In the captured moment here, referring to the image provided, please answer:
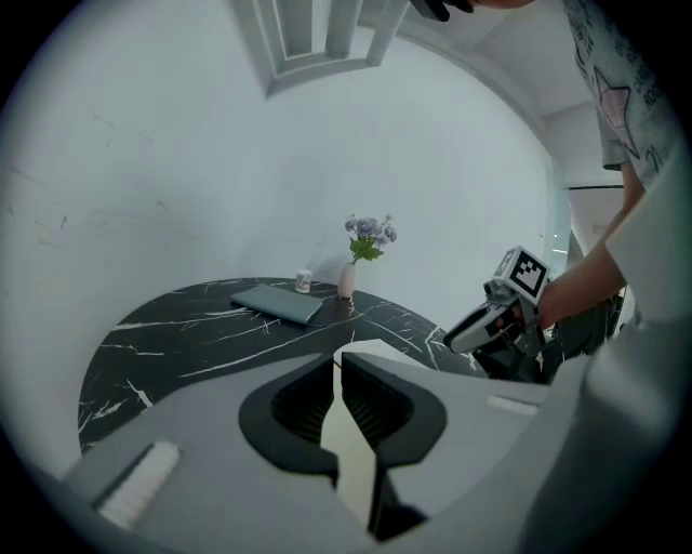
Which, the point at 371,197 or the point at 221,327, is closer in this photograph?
the point at 221,327

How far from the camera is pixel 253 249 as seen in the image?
0.661 m

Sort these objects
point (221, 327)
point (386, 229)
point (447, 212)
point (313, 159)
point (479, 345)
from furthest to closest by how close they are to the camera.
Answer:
point (447, 212), point (313, 159), point (386, 229), point (221, 327), point (479, 345)

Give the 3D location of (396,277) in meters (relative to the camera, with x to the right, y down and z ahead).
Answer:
(0.252, 0.013, 0.764)

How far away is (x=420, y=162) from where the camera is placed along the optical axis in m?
0.672

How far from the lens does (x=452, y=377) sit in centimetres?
6.0

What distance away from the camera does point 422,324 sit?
0.463 metres

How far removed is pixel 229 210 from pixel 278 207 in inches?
8.28

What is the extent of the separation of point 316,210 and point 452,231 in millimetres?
705

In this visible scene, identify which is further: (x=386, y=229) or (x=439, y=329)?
(x=386, y=229)

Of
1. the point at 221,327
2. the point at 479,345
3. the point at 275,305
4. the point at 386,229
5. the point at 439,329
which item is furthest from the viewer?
the point at 386,229

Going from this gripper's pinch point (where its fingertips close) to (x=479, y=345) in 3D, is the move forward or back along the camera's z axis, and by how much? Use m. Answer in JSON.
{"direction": "forward", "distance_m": 0.078}

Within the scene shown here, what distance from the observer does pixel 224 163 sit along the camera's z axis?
452 mm

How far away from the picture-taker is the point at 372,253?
0.540 meters

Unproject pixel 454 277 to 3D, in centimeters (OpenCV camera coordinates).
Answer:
(62.2, 1.5, 81.5)

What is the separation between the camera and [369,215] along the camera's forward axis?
701 mm

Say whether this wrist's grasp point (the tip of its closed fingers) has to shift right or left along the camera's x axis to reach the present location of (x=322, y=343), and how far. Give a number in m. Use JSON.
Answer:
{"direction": "left", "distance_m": 0.050}

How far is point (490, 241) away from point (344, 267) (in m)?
0.959

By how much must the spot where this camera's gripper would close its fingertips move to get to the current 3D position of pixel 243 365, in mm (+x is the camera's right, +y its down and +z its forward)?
(-158, 82, 92)

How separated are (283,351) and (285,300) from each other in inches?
7.61

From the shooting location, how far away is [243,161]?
0.575 meters

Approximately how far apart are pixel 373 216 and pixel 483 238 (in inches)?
28.35

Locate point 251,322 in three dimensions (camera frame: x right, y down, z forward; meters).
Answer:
(-0.199, 0.104, 0.315)

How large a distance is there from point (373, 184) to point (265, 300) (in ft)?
2.116

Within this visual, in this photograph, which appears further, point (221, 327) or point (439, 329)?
point (439, 329)

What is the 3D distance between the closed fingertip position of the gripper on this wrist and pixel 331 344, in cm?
21.5

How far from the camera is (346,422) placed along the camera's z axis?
14.6 cm
